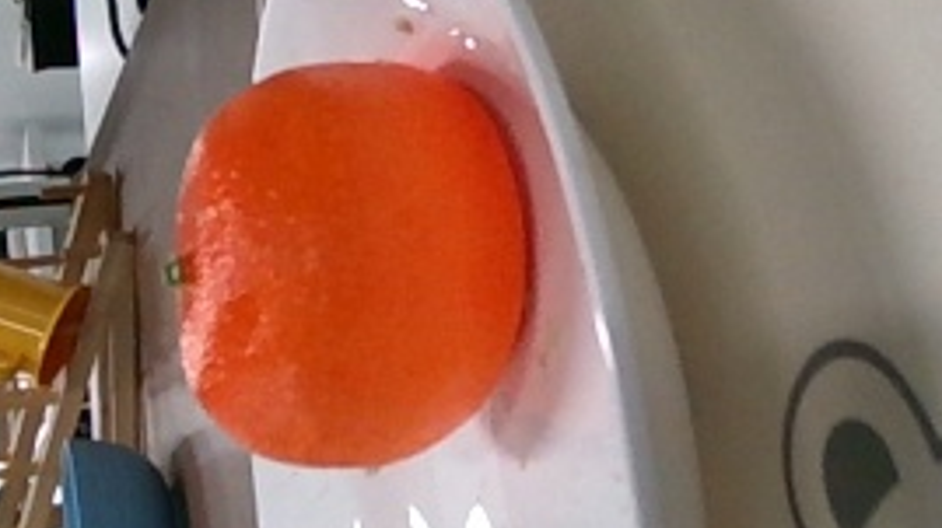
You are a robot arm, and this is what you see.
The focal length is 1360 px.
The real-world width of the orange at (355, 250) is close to 6 cm.
